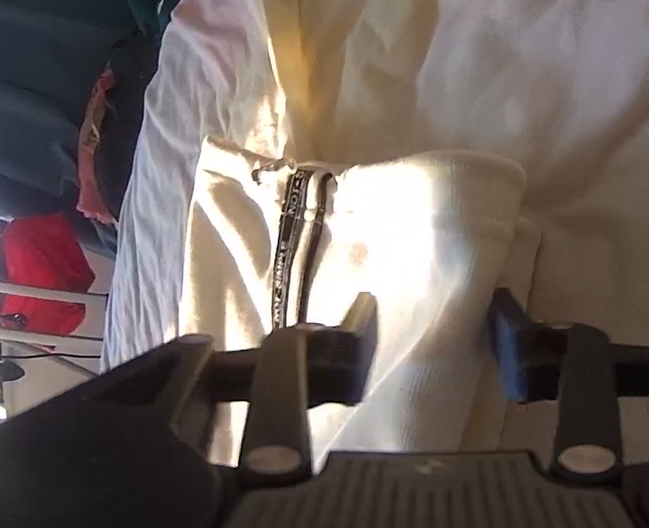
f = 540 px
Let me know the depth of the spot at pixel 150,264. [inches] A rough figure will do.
It's about 24 in away.
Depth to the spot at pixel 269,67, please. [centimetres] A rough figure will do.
It's roughly 39 cm from the lens.
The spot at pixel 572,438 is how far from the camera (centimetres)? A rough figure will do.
The depth is 6 cm.
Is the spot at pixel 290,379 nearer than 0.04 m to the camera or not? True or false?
false
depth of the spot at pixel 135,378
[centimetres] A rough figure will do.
Maybe 9 cm.
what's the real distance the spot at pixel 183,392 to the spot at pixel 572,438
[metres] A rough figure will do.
Around 0.06 m.
